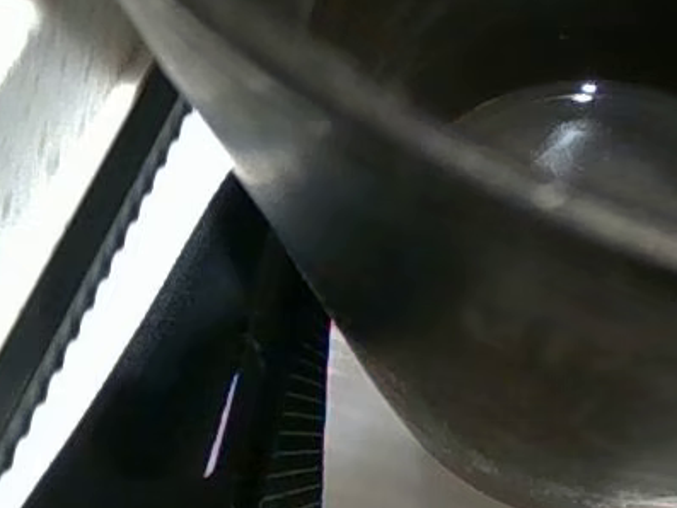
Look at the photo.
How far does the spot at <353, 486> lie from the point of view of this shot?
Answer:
15.9 centimetres
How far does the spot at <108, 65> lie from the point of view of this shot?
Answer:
23.8 centimetres
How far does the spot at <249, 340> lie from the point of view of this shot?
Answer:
10.1 centimetres
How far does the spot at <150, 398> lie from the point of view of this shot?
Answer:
9.6 centimetres
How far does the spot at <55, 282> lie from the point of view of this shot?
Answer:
18.0 centimetres
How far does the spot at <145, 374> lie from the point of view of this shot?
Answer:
9.8 centimetres
